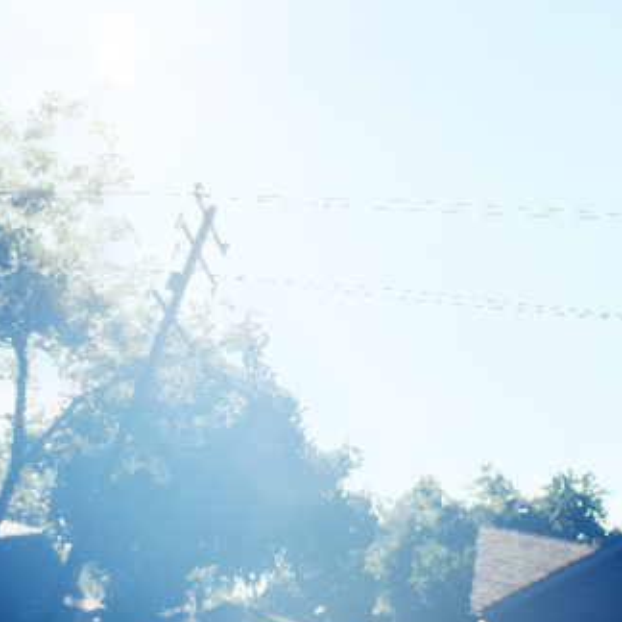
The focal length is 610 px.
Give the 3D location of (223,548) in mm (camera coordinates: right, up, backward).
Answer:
(-7615, -20632, -50140)

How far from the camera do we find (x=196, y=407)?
159 ft

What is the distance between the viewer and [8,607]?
28.1 meters

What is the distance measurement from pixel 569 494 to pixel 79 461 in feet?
156

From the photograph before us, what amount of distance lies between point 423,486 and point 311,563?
628 inches

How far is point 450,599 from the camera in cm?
5087

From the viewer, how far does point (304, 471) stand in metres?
53.3

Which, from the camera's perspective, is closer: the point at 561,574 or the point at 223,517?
the point at 561,574

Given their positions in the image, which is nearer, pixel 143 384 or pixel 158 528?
pixel 143 384

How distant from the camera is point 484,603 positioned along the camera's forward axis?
20.0 m

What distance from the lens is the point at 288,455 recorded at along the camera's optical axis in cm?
5110

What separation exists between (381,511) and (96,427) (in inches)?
2491

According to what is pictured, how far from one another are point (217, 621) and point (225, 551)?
103ft

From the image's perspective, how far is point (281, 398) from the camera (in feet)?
172

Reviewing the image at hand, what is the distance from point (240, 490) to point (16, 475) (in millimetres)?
27579

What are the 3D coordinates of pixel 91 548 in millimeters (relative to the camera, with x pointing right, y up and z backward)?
(-16523, -18016, -42983)

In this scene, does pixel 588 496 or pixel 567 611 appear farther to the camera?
pixel 588 496

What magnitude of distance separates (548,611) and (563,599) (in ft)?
2.04

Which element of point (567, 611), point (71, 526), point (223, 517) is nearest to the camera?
point (567, 611)

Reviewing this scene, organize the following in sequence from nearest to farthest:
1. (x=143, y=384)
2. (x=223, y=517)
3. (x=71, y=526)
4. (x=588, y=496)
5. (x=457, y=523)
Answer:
(x=143, y=384) < (x=71, y=526) < (x=223, y=517) < (x=457, y=523) < (x=588, y=496)

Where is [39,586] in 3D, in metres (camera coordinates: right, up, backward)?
(-14.52, -14.86, -30.18)

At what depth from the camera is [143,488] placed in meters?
43.7

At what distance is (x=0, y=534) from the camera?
26.7 meters
